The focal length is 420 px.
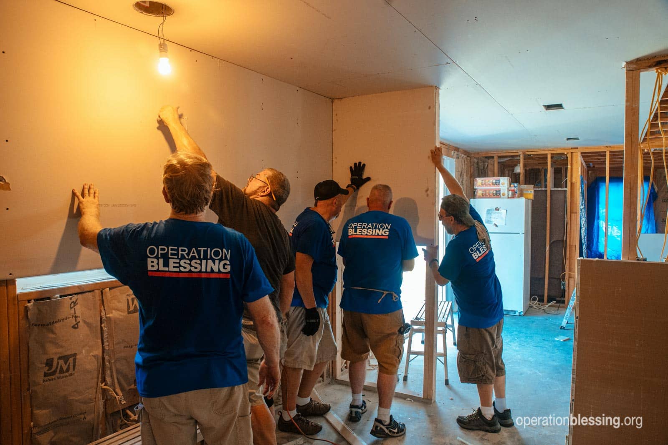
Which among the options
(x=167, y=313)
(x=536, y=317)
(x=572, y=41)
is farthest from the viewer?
(x=536, y=317)

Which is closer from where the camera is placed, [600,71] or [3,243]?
[3,243]

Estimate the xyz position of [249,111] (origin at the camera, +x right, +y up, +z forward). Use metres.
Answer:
(-0.50, 0.66, 2.49)

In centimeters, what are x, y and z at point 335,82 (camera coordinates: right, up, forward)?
(1, 94, 280)

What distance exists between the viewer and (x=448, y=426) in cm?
270

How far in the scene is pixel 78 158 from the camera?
5.65ft

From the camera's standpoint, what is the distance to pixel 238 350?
1447mm

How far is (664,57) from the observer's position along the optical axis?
2.27m

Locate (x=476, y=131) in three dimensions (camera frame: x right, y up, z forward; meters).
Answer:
(1.55, 1.00, 4.56)

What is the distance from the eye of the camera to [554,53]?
7.48 ft

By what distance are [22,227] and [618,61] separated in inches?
120

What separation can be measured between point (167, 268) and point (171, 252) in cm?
5

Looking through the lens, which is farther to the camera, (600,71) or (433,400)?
(433,400)

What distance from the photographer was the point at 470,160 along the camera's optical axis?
630 cm

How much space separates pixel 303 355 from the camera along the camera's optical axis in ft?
8.30

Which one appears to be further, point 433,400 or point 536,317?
point 536,317

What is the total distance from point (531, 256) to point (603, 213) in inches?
59.6

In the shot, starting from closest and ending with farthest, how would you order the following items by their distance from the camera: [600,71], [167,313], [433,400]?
1. [167,313]
2. [600,71]
3. [433,400]

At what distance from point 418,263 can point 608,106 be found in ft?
8.02

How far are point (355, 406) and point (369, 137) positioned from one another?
190cm

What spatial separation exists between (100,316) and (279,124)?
1511 mm

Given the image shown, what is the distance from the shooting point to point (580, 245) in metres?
6.03

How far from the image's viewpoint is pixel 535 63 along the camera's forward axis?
96.1 inches
